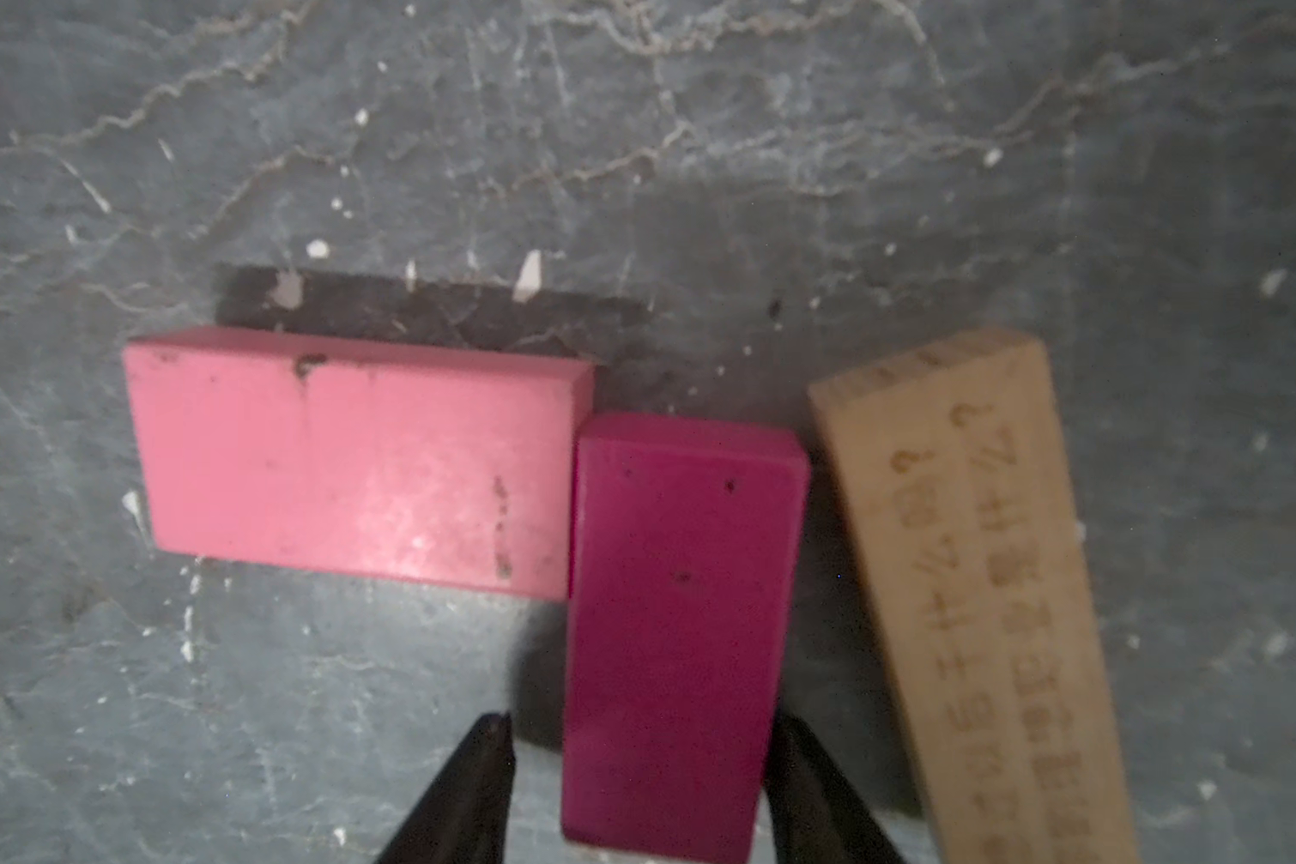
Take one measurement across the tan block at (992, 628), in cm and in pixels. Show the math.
Real span ~ 2.6 cm
Edge pixels: (884, 658), (1093, 601)
Span in the image = sqrt((1093 - 884)**2 + (658 - 601)**2) = 217 px
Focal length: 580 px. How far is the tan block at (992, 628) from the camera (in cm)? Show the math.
Depth = focal length * real span / span in the image = 580 * 2.6 / 217 = 6.9 cm
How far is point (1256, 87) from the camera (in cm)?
6.8
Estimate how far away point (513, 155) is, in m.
0.079
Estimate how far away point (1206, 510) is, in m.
0.080
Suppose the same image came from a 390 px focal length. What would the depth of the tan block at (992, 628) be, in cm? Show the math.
Depth = focal length * real span / span in the image = 390 * 2.6 / 217 = 4.7 cm
